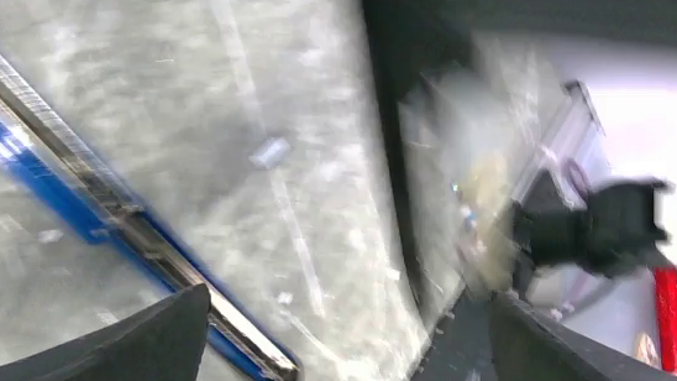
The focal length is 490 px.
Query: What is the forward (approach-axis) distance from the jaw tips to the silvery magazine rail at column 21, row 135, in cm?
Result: 10.2
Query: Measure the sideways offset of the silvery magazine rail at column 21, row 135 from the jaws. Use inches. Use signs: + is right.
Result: -6.4
